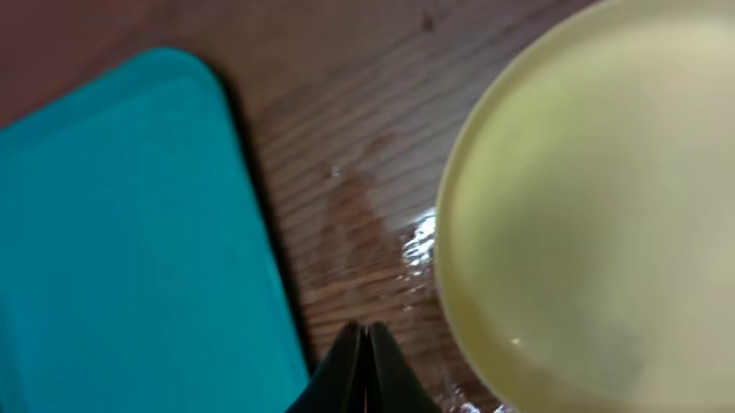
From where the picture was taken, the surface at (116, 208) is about 267 mm away.
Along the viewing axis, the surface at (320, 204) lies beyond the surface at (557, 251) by 40 mm.
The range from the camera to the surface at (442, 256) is 190 mm.
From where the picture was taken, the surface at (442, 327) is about 204 mm away.
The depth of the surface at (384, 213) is 209 mm.
